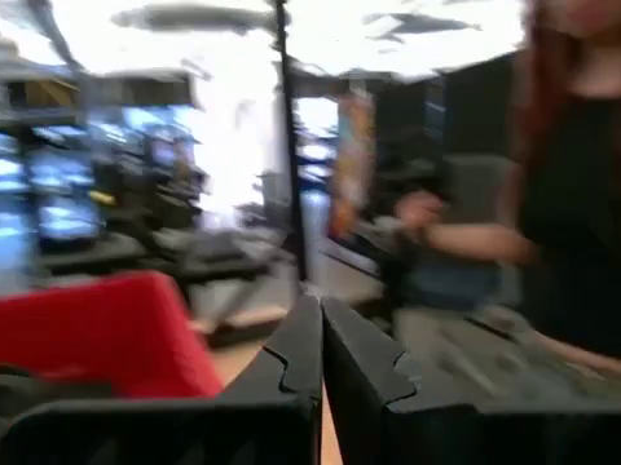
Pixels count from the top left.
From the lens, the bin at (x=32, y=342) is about 64.0 centimetres away.
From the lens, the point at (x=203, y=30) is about 465.5 centimetres away.
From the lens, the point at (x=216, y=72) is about 474.9 centimetres away.
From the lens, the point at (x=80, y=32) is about 445.0 centimetres away.
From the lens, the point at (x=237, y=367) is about 78.6 centimetres away.
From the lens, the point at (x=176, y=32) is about 460.8 centimetres away.
